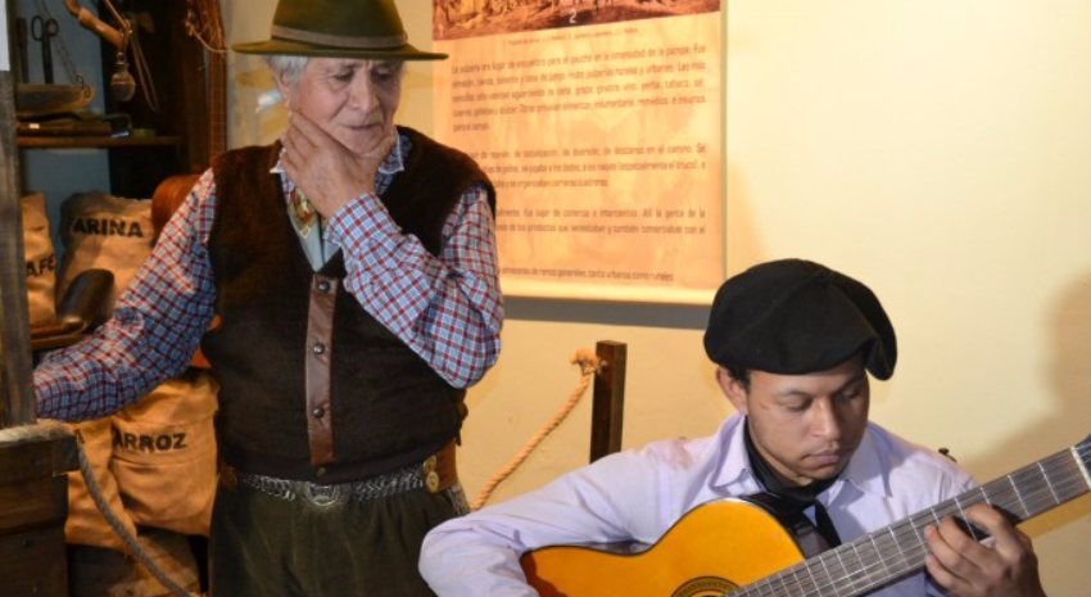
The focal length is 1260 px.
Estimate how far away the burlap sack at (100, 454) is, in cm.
341.6
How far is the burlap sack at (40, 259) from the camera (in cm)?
334.4
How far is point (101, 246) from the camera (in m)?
3.576
